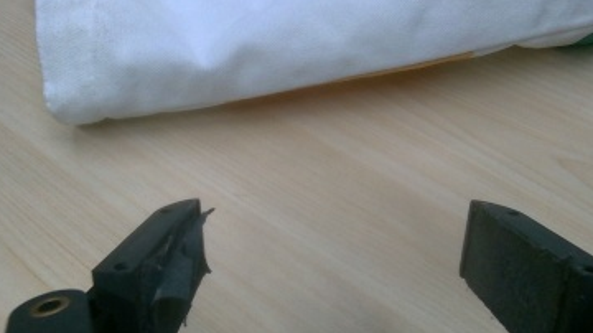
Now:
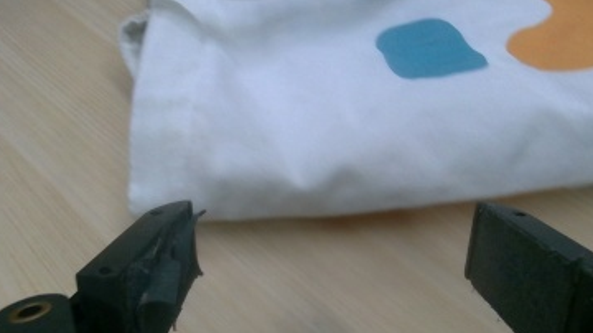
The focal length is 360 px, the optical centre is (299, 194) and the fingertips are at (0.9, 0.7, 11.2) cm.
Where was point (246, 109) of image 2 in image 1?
[148, 5]
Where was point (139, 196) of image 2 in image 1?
[54, 94]
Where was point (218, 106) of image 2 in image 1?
[119, 2]
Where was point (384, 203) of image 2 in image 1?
[291, 80]
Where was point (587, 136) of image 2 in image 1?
out of view
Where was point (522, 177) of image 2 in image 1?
[426, 44]
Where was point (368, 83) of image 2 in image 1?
out of view
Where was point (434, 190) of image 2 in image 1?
[338, 63]
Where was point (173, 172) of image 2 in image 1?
[83, 66]
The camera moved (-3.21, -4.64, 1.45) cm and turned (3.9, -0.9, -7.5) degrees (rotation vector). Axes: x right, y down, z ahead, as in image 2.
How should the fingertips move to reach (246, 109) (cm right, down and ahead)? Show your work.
Same point in image 1: (148, 5)
Lens distortion: small
With the camera's turn undone = (148, 5) rotated by (-3.9, 0.9, 7.5) degrees = (183, 19)
Parallax in y = 19 − 109 = -90 px
Pixels from centre = 19 − 194 = -175 px
Depth = (focal length × move down − pixels from centre × move ahead) / parallax = (360 × (-4.64) − (-175) × 1.45) / (-90) = (-1670.4 − (-253.75)) / (-90) = -1416.65 / (-90) = 15.7 cm
Right of the camera = (x − centre x) × depth / focal length = (246 − 299) × 15.7 / 360 = -2.3 cm
Down from the camera = (y − centre y) × depth / focal length = (109 − 194) × 15.7 / 360 = -3.7 cm
From the fingertips = (right, down, depth) − fingertips = (-2.3, -3.7, 15.7) − (0.9, 0.7, 11.2) = (-3.2, -4.4, 4.5) cm
If I closed now, would that point be between the fingertips? no
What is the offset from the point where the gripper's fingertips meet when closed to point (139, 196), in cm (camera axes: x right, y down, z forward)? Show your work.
Same point in image 1: (54, 94)
Lens distortion: small
With the camera's turn undone = (54, 94) rotated by (-3.9, 0.9, 7.5) degrees = (80, 91)
Parallax in y = 91 − 196 = -105 px
Pixels from centre = 91 − 194 = -103 px
Depth = (focal length × move down − pixels from centre × move ahead) / parallax = (360 × (-4.64) − (-103) × 1.45) / (-105) = (-1670.4 − (-149.35)) / (-105) = -1521.05 / (-105) = 14.5 cm
Right of the camera = (x − centre x) × depth / focal length = (139 − 299) × 14.5 / 360 = -6.4 cm
Down from the camera = (y − centre y) × depth / focal length = (196 − 194) × 14.5 / 360 = 0.1 cm
From the fingertips = (right, down, depth) − fingertips = (-6.4, 0.1, 14.5) − (0.9, 0.7, 11.2) = (-7.3, -0.6, 3.3) cm
If I closed now, would that point be between the fingertips? no
